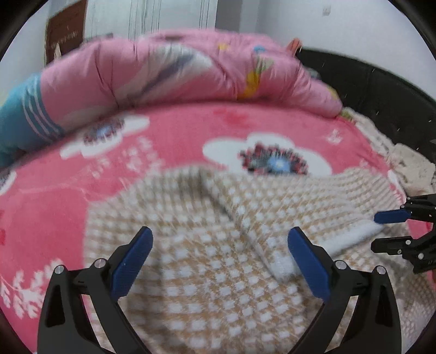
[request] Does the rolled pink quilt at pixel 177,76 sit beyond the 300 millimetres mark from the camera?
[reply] Yes.
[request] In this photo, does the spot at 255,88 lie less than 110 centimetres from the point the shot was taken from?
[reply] Yes.
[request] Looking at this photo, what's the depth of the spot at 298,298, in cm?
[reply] 9.0 centimetres.
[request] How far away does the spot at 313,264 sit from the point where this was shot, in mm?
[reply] 72 millimetres.
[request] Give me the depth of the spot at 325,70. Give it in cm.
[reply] 79.2 centimetres.
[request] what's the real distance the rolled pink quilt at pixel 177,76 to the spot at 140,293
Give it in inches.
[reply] 19.9 inches.
